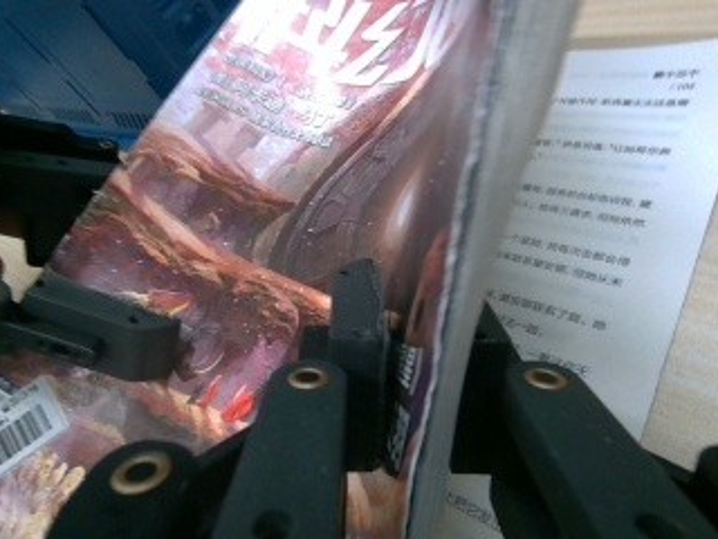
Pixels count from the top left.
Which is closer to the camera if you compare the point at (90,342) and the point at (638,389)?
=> the point at (638,389)
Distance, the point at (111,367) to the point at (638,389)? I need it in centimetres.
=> 14 cm
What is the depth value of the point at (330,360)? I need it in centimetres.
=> 8 cm
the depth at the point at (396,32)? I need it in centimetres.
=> 16 cm
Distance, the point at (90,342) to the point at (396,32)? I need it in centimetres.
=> 14 cm
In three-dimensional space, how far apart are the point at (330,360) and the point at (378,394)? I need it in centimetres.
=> 1 cm
